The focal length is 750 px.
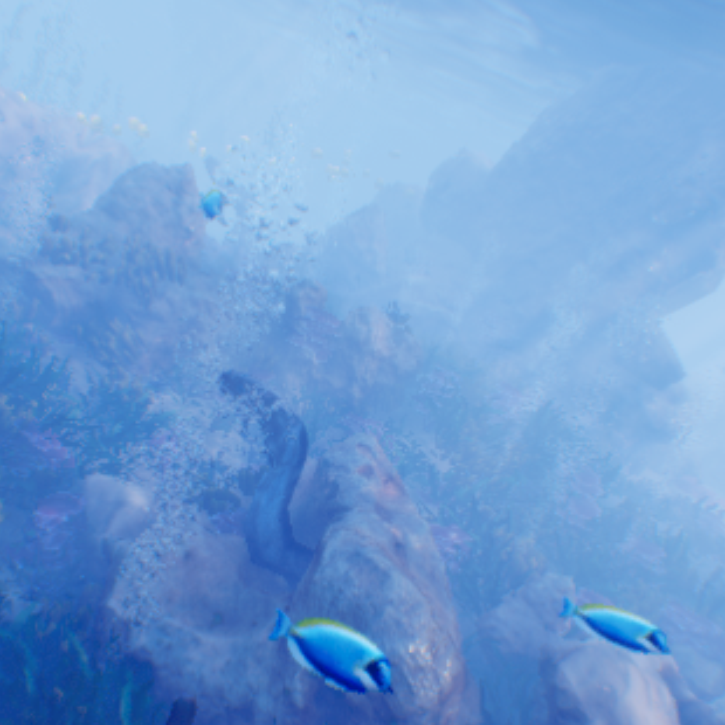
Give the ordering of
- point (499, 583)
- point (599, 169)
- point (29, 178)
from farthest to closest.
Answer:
point (599, 169) > point (29, 178) > point (499, 583)

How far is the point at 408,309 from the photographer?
1077 inches

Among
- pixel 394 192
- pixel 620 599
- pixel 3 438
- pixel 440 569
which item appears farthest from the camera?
pixel 394 192

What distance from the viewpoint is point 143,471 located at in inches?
526

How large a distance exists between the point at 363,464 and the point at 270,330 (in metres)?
6.30

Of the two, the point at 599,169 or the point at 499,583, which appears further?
the point at 599,169

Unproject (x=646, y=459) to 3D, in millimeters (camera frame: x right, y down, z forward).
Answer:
(10709, 3847, 28720)

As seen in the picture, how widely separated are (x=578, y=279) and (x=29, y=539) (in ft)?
73.5

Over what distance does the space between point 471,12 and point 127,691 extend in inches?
1114

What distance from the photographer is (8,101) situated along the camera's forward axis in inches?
879

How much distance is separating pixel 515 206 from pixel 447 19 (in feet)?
26.6

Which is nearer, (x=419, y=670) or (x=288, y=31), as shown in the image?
(x=419, y=670)

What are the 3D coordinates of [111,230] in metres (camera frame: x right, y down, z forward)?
(-5.62, -2.84, 16.74)

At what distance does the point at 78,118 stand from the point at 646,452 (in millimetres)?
23771

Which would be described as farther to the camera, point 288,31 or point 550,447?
point 288,31

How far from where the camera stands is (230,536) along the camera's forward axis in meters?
11.3

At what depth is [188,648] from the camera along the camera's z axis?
8.61 meters

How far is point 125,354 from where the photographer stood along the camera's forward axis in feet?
50.6

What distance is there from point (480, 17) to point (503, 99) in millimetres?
16152

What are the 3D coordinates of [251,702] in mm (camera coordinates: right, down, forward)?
(-1324, 4046, 8409)

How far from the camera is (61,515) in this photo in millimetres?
10859

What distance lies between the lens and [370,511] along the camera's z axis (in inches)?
421

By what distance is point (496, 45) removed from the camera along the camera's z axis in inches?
1300
